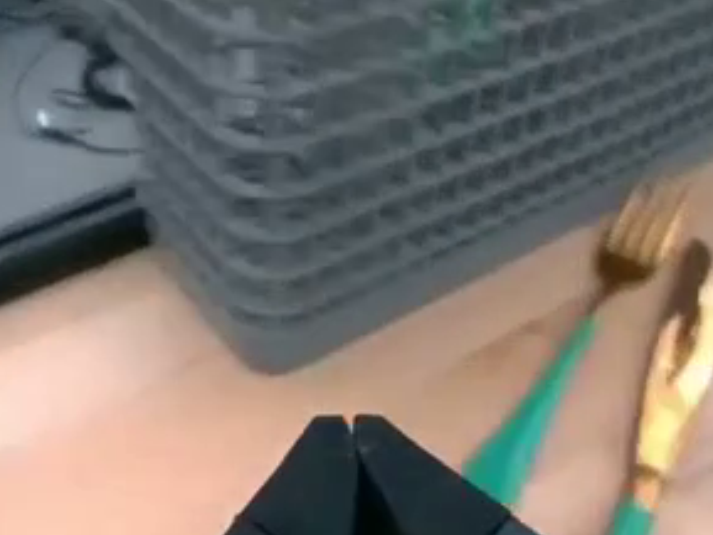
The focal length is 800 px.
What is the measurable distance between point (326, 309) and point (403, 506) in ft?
0.598

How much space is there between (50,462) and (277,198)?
10.7cm

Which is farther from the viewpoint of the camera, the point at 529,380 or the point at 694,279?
the point at 694,279

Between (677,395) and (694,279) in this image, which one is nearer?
(677,395)

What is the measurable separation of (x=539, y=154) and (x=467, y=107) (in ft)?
0.159

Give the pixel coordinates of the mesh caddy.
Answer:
(511, 94)

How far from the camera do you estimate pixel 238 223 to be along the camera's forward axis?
0.753ft

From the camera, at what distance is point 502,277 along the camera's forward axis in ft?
1.015

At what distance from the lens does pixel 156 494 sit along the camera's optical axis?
22.7 centimetres

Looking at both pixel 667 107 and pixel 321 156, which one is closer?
pixel 321 156

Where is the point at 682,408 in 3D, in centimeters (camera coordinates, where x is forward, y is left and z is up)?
(26.3, -10.3, -4.5)

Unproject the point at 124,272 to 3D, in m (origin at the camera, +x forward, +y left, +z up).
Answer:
(0.303, 0.090, -0.002)

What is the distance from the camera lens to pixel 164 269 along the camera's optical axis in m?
0.300

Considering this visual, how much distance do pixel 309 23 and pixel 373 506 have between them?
136 mm

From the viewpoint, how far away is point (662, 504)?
0.773 ft

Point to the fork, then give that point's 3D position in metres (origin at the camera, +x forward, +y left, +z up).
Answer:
(598, 316), at (0.295, -0.085, -0.018)

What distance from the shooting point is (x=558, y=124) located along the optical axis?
27.9cm

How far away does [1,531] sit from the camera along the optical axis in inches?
8.34

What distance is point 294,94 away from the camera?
198mm
